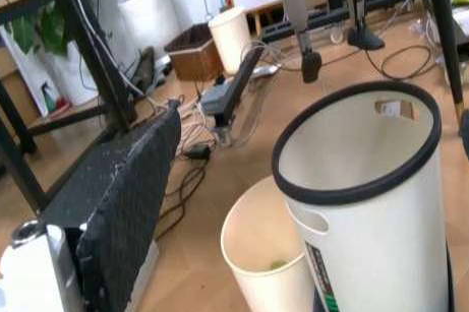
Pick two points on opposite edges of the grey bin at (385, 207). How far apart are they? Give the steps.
Real size ≈ 17.8 cm
Endpoints: (291, 214), (443, 203)
Size in the image = √((443 - 291)² + (214 - 203)²) = 152 px
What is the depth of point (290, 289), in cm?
57.2
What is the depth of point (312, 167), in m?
0.52
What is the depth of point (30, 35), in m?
2.62
